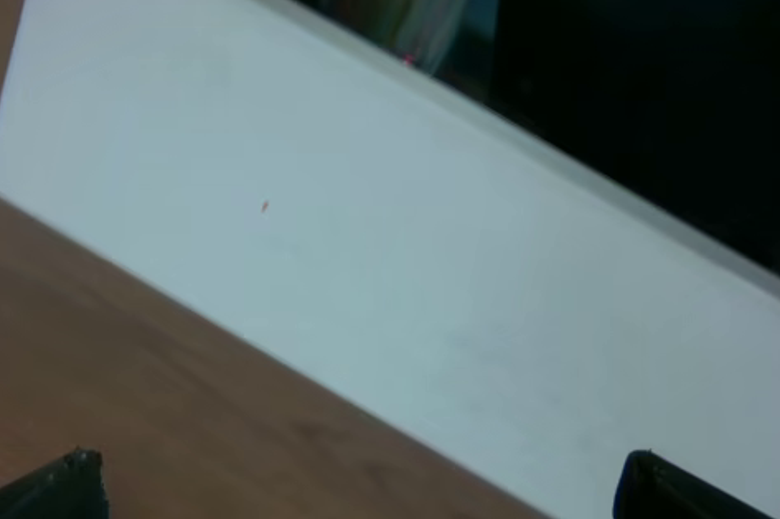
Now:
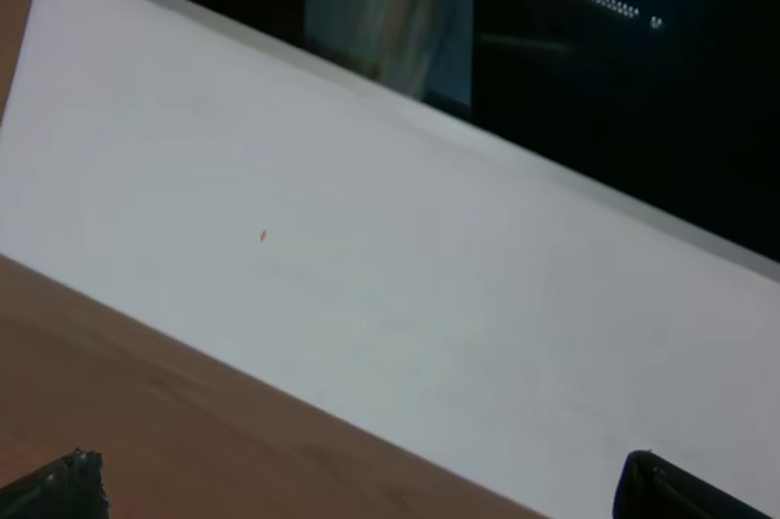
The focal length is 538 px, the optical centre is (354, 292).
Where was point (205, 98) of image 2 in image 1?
[214, 58]
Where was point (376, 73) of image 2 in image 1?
[392, 39]
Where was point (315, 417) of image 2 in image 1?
[306, 388]
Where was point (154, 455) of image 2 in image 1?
[144, 424]
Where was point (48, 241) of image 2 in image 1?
[54, 192]
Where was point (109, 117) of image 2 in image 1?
[116, 71]
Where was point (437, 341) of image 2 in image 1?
[432, 326]
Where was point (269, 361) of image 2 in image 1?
[266, 329]
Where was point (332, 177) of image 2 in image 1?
[339, 152]
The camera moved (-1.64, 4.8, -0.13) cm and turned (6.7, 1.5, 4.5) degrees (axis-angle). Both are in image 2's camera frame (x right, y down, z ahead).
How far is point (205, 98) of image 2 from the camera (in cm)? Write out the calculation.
In image 1: (214, 58)
Lens distortion: small
Corrected for the turn = (214, 58) rotated by (-6.7, -1.5, -4.5) degrees = (190, 140)
Parallax in y = 140 - 98 = 42 px
Pixels from centre = 140 - 292 = -152 px
Depth = (focal length * move down - pixels from centre * move ahead) / parallax = (538 * 4.8 - (-152) * (-0.13)) / 42 = (2582.4 - 19.76) / 42 = 2562.64 / 42 = 61.0 cm
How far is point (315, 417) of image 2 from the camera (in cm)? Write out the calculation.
In image 1: (306, 388)
Lens distortion: small
Corrected for the turn = (306, 388) rotated by (-6.7, -1.5, -4.5) degrees = (301, 459)
Parallax in y = 459 - 417 = 42 px
Pixels from centre = 459 - 292 = 167 px
Depth = (focal length * move down - pixels from centre * move ahead) / parallax = (538 * 4.8 - 167 * (-0.13)) / 42 = (2582.4 - (-21.71)) / 42 = 2604.11 / 42 = 62.0 cm
